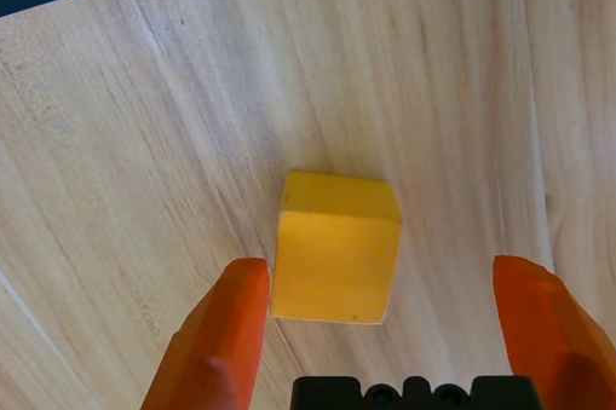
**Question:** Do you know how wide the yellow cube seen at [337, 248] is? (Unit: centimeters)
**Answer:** 3.9 centimeters.

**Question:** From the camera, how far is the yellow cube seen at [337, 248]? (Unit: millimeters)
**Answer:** 152 millimeters.

